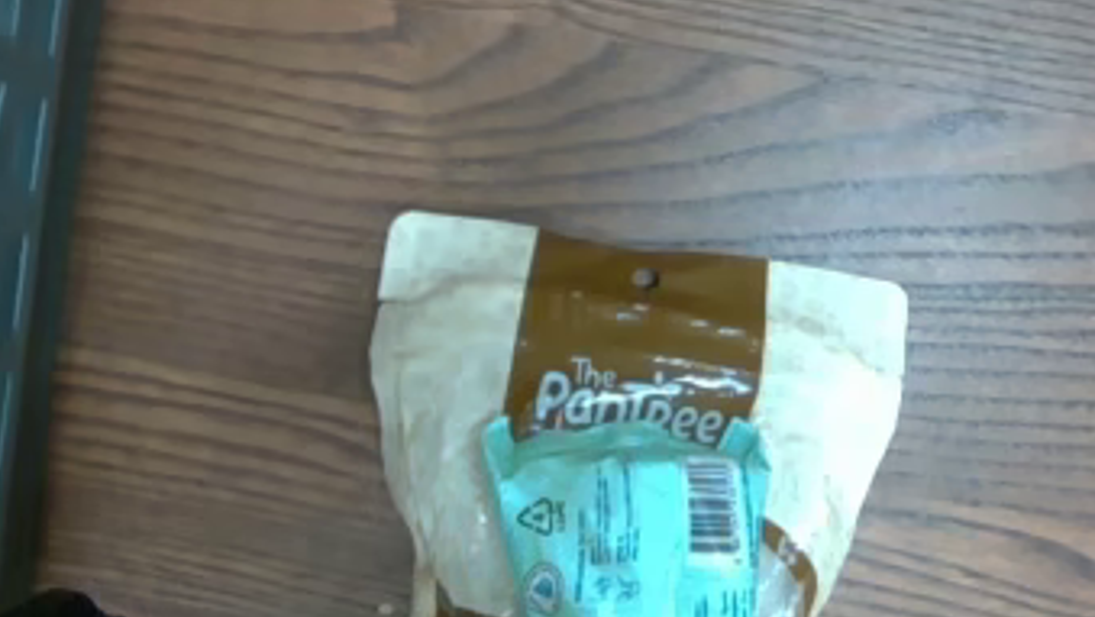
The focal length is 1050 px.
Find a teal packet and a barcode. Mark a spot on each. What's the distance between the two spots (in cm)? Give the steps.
Teal packet: at (628, 502), depth ≈ 26.7 cm
Barcode: at (715, 473), depth ≈ 27.5 cm
Gap in the image plane ≈ 2.4 cm
Depth gap = 27.5 − 26.7 = 0.8 cm
Total distance = √(gap in the image plane² + depth gap²) = √(2.4² + 0.8²) = 2.5 cm
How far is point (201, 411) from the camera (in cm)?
31.8
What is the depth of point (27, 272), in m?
0.274
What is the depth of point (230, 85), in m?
0.319
